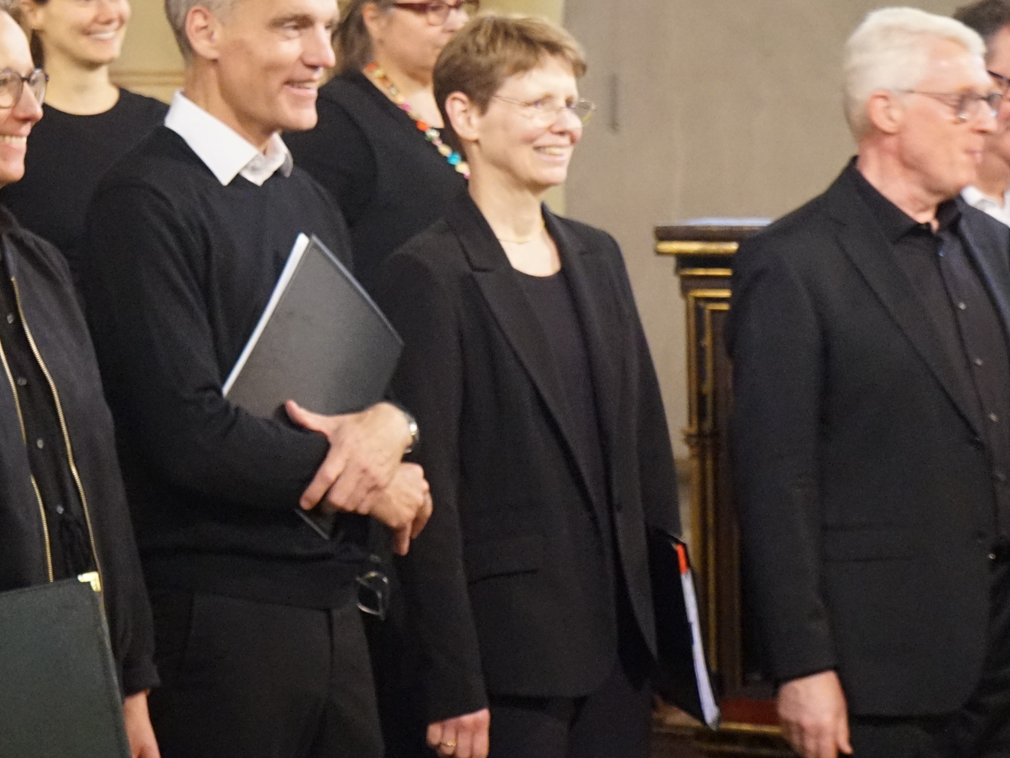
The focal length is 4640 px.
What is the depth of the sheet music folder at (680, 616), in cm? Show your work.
Edge pixels: (654, 528), (691, 716)
Real size ≈ 26.2 cm
Size in the image = √((691 - 654)² + (716 - 528)²) = 192 px
Distance = focal length × real size / size in the image = 4640 × 26.2 / 192 = 633.2 cm
